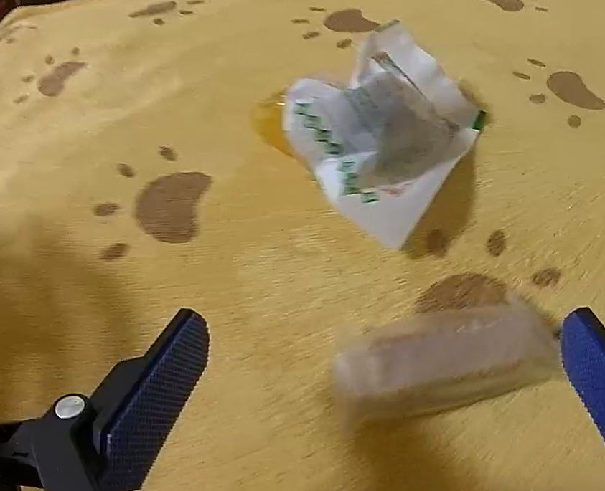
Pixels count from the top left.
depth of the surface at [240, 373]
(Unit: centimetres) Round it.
About 15 centimetres
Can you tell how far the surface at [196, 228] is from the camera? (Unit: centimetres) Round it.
About 19 centimetres
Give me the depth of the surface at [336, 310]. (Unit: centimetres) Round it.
About 16 centimetres
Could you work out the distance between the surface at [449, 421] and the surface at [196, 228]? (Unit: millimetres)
About 129 millimetres
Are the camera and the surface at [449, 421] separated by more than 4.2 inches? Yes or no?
Yes
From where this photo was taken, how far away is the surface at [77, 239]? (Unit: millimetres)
About 192 millimetres
